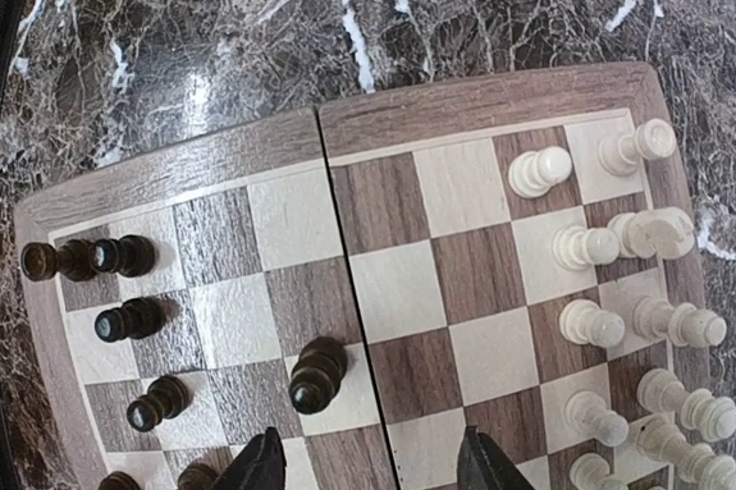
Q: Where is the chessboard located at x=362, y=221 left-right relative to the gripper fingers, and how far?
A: 3mm left
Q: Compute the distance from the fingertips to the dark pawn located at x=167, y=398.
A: ~83mm
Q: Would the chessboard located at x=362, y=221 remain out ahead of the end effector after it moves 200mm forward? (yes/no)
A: no
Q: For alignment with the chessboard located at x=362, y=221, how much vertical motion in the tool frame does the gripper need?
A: 27mm up
